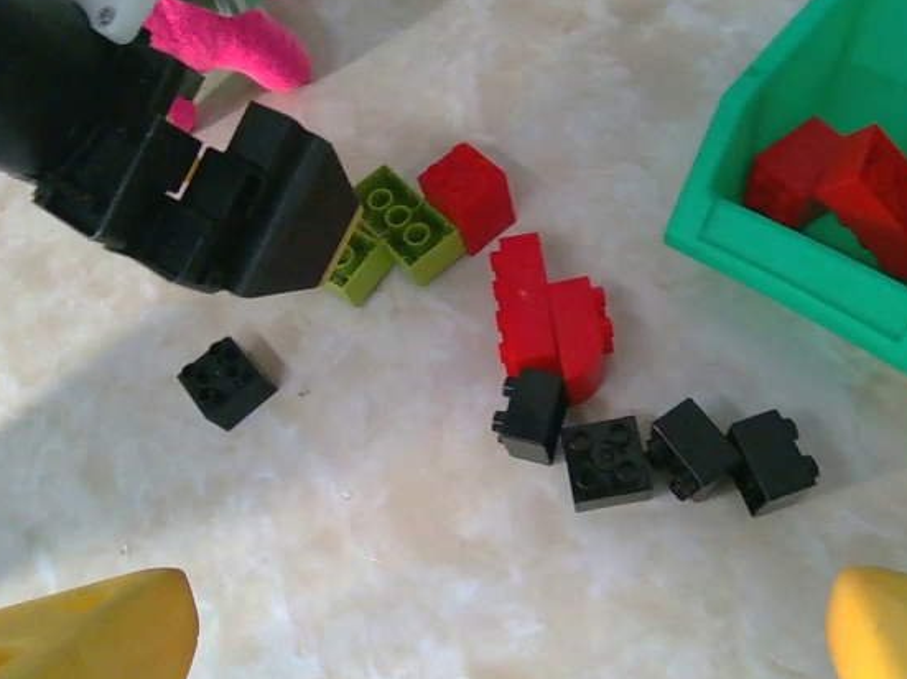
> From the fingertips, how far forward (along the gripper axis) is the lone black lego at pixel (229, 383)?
Around 0.200 m forward.
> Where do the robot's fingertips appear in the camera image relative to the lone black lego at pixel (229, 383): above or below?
The robot's fingertips appear below the lone black lego at pixel (229, 383) in the camera image.
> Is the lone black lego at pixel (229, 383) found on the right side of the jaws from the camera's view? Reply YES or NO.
NO
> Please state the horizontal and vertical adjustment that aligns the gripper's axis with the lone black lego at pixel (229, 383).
You'd move 0.131 m left and 0.071 m down.
